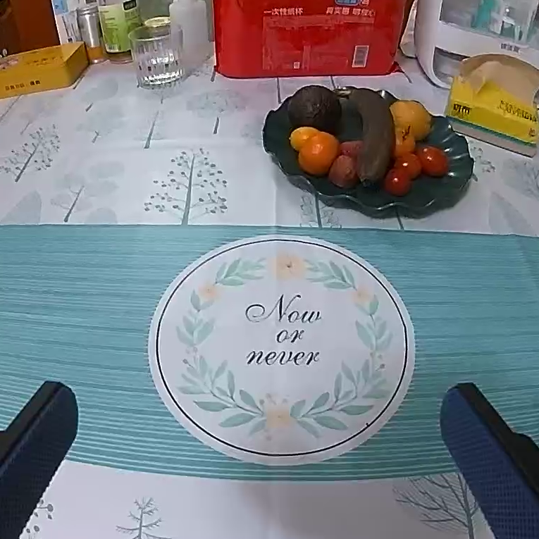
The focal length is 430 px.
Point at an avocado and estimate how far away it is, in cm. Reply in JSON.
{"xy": [314, 107], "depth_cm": 45.8}
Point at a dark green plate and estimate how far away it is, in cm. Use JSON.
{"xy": [425, 203], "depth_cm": 39.4}
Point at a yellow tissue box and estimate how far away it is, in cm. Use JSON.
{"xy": [497, 107], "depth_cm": 47.4}
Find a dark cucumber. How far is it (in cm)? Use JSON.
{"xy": [375, 134], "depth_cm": 41.8}
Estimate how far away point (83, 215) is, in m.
0.423
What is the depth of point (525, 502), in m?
0.063
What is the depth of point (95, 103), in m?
0.591
